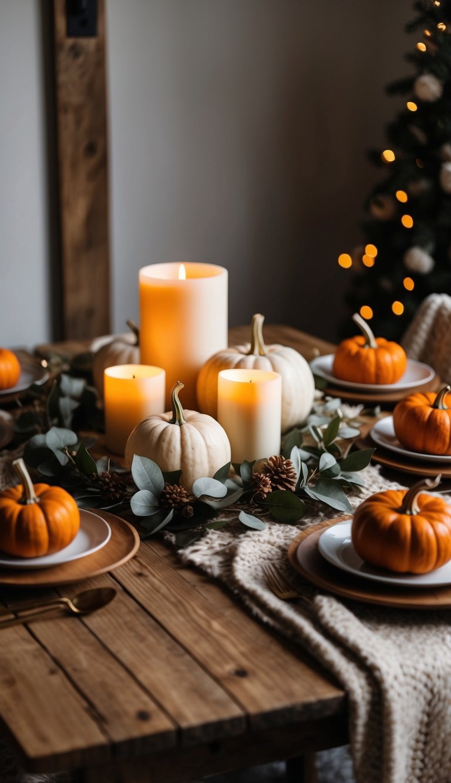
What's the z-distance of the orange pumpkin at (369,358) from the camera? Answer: 2.06 meters
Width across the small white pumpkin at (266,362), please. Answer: 0.15 meters
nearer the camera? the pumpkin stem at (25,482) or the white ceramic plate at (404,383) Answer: The pumpkin stem
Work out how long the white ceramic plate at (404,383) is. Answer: 0.19 meters
